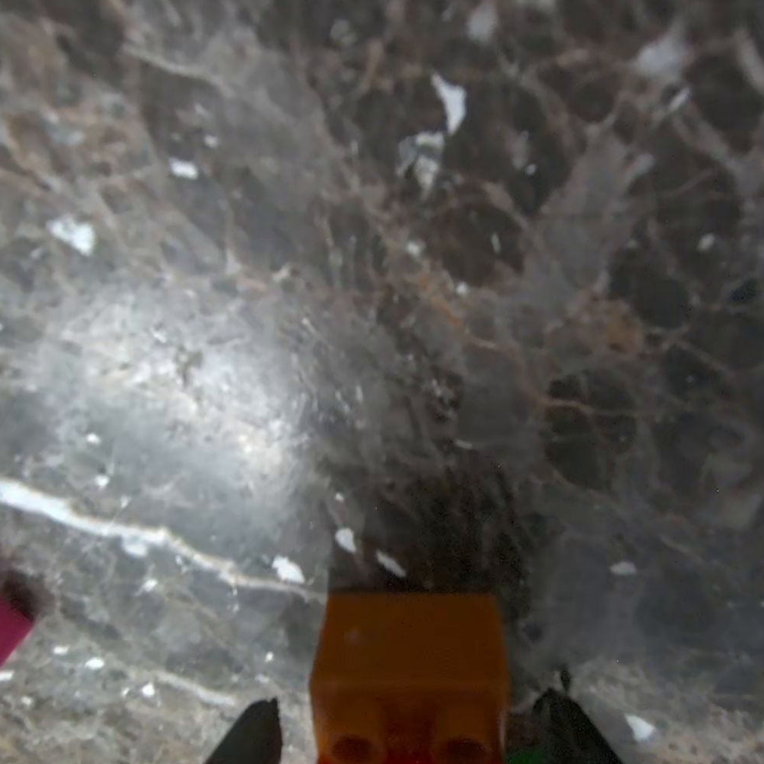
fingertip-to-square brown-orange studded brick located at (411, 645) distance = 2 centimeters
